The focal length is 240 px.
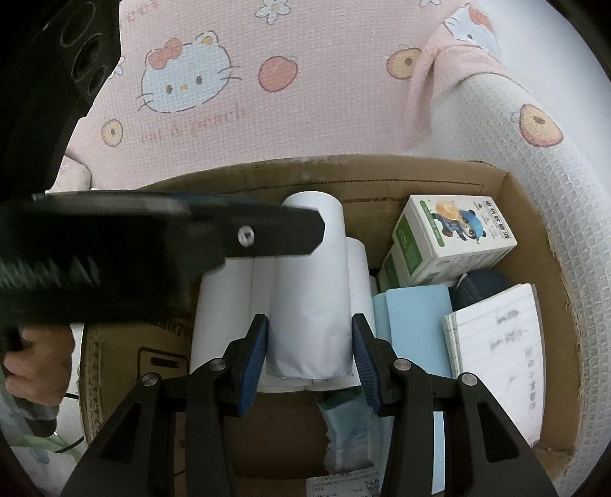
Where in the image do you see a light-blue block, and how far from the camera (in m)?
(416,329), 0.141 m

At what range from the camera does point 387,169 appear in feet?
0.50

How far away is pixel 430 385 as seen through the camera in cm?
6.3

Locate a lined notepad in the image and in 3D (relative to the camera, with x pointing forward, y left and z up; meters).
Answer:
(497, 344), at (0.108, -0.127, -0.059)

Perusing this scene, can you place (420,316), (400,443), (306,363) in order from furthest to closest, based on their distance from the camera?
(420,316)
(306,363)
(400,443)

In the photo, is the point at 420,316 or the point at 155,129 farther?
the point at 155,129

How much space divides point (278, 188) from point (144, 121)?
0.41 m

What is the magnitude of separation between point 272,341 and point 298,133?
0.35 meters

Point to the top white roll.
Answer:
[309,291]

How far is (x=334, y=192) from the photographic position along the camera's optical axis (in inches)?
6.51

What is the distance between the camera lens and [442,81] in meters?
0.18

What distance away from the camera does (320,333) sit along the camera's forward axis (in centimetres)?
10.4

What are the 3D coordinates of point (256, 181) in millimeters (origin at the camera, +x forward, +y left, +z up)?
(154, 34, 51)

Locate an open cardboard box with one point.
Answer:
[527, 214]

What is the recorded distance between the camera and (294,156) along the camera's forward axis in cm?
38.3

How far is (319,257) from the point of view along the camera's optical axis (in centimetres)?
12.2

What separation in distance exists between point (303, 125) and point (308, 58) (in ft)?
0.39

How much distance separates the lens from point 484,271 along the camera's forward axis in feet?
0.49

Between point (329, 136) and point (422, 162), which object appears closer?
point (422, 162)

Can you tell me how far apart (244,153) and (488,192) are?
422 millimetres

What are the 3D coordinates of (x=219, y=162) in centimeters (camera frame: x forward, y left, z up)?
(45.1, 18.4, 20.0)
